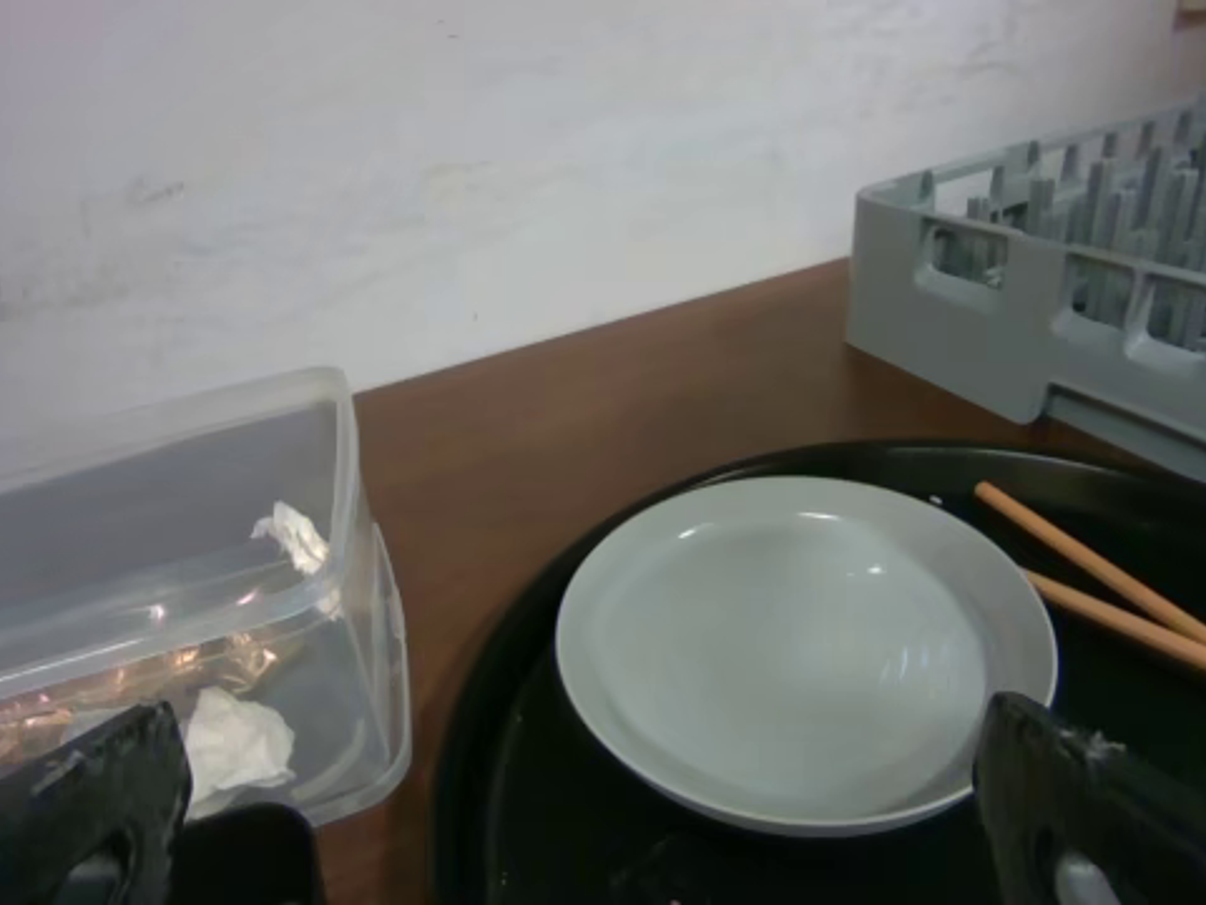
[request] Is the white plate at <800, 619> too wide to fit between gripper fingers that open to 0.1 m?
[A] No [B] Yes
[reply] B
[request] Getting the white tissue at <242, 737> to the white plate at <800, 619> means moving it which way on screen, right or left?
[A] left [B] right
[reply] B
